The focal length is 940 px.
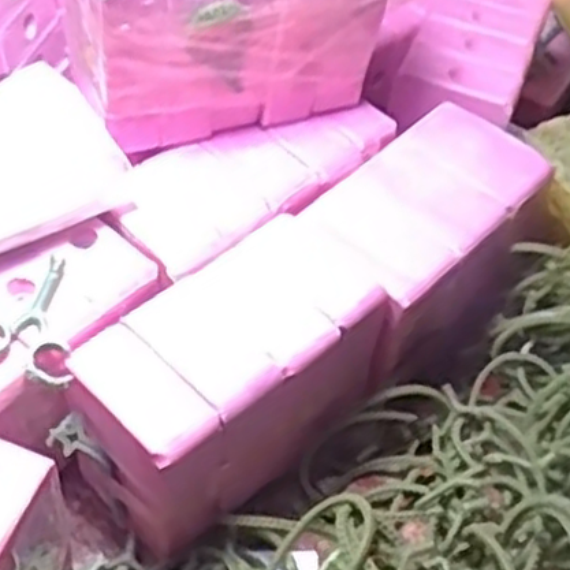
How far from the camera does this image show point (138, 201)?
29.3cm

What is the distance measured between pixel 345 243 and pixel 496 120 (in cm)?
9.0

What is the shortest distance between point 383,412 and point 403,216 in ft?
0.212

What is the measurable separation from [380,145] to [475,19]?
88mm

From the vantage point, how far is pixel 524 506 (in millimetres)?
269

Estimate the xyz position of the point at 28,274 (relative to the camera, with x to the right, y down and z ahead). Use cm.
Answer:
(-7.5, -0.3, 27.1)

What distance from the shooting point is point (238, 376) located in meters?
0.254

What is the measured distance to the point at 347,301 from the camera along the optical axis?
27.5 centimetres

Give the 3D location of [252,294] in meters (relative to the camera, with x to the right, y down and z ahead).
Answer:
(-0.010, 0.003, 0.276)

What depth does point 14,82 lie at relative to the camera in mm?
298

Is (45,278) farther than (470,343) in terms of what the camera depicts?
No

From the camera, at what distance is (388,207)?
305 millimetres

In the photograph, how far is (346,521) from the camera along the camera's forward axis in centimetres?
26.4

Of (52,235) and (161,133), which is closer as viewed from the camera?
(52,235)

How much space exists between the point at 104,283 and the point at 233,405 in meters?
0.056

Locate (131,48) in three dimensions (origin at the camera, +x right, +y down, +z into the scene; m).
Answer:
(-0.044, -0.068, 0.266)

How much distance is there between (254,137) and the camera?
12.66 inches

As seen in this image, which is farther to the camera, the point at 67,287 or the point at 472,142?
the point at 472,142

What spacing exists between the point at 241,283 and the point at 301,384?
0.116ft

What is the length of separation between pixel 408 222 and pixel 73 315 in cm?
11.0

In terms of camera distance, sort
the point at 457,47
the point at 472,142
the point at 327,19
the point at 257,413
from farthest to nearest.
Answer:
the point at 457,47 → the point at 472,142 → the point at 327,19 → the point at 257,413

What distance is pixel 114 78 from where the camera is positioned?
274 mm

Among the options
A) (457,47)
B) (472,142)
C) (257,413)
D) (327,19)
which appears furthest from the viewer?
(457,47)
